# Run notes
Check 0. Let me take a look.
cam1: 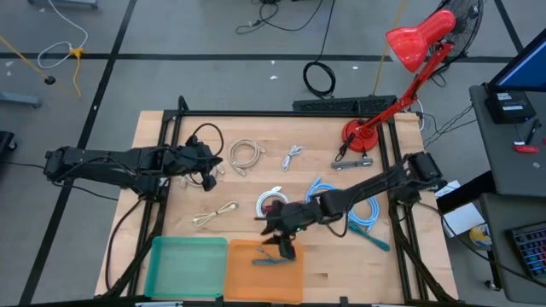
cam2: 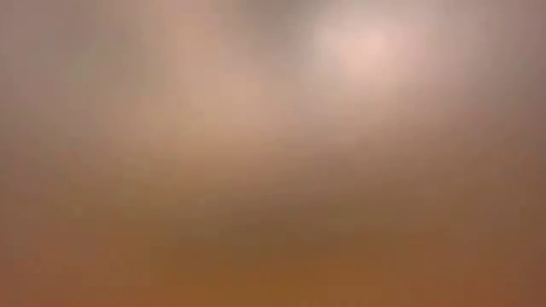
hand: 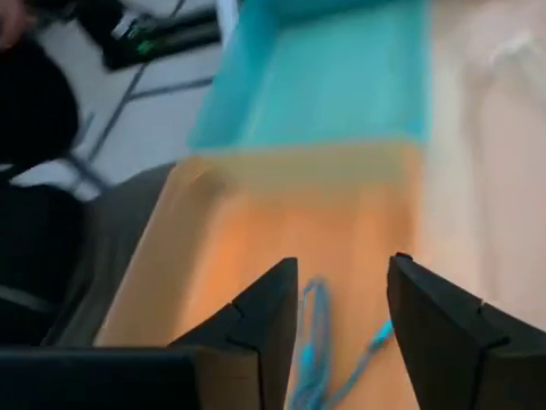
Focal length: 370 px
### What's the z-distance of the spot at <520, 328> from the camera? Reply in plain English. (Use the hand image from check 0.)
Its depth is about 0.059 metres.

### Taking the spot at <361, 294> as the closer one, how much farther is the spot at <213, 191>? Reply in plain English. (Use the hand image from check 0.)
0.079 metres, approximately.

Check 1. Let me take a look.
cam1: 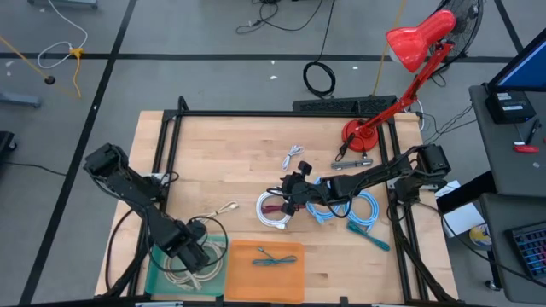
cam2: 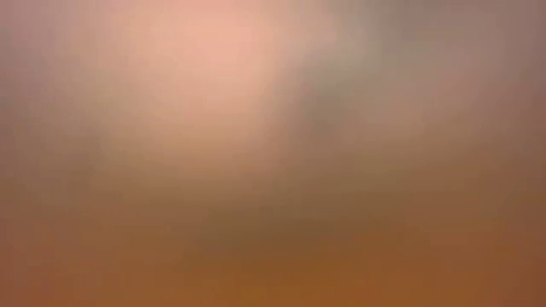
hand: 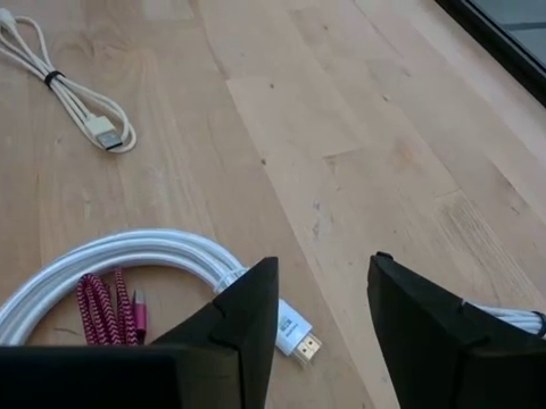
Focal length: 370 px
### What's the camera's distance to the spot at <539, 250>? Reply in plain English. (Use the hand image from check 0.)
Looks like 0.208 metres.

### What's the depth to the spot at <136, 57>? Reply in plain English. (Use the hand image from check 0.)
0.575 metres.

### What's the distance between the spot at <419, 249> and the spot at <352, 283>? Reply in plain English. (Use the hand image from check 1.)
approx 0.056 metres

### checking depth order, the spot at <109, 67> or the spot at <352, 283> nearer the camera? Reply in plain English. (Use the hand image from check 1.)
the spot at <352, 283>

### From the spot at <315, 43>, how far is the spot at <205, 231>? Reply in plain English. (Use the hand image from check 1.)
That's roughly 0.234 metres.

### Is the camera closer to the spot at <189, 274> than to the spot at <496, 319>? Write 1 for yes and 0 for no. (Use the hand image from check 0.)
0

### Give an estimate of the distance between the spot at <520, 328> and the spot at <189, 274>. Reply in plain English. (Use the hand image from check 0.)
About 0.272 metres, straight-line.

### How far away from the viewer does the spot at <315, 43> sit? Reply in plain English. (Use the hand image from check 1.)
0.358 metres or so.

